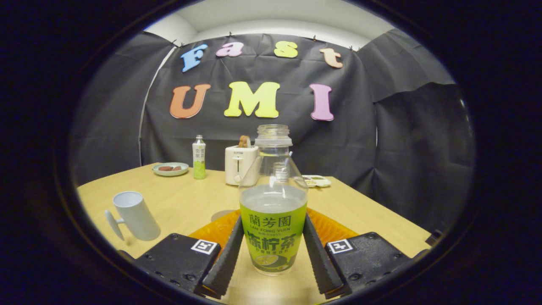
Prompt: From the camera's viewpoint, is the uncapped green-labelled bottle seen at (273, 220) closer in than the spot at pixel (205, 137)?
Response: yes

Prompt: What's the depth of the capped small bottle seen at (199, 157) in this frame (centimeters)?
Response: The capped small bottle seen at (199, 157) sits about 52.3 cm away.

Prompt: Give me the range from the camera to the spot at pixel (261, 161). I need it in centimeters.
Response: Depth: 11.2 cm.

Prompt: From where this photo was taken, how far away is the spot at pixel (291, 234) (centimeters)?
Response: The camera is 9.9 cm from the spot at pixel (291, 234).

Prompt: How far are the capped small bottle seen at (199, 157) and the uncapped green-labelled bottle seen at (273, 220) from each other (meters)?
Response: Around 0.541 m.

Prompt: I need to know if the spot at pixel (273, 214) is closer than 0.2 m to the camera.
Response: yes

